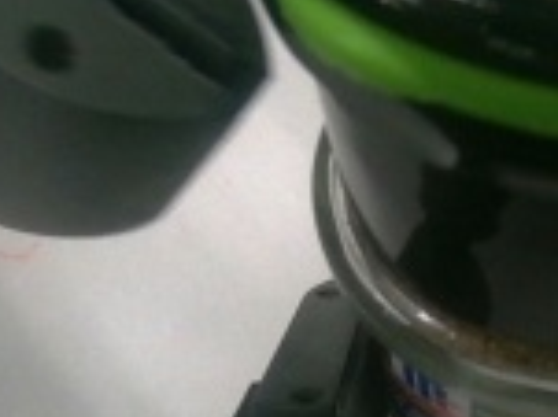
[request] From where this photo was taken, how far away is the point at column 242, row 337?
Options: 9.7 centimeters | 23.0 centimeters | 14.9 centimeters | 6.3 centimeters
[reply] 14.9 centimeters
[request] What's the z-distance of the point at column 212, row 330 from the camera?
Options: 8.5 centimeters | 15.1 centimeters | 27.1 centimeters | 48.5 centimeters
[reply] 15.1 centimeters
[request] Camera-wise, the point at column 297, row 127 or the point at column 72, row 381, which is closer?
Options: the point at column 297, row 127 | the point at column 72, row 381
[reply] the point at column 72, row 381
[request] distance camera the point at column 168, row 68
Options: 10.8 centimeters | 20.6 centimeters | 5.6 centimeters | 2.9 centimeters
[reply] 5.6 centimeters
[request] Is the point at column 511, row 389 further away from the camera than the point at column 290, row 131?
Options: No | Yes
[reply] No
